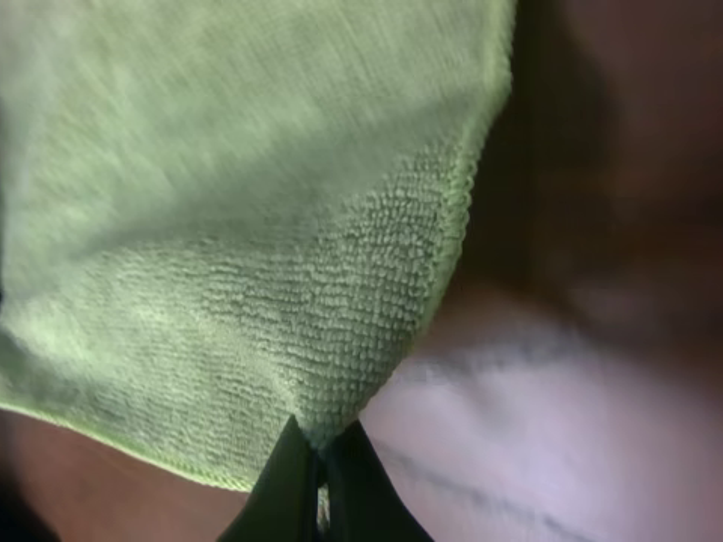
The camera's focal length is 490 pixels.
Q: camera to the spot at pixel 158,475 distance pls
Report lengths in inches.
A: Somewhere near 9 inches.
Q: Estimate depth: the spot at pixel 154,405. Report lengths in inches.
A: Depth: 6 inches.
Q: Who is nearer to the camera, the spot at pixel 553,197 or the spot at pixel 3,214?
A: Should be the spot at pixel 553,197.
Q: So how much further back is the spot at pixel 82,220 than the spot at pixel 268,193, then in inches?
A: Just about 2 inches.
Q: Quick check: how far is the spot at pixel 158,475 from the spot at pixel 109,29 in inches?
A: Approximately 8 inches.
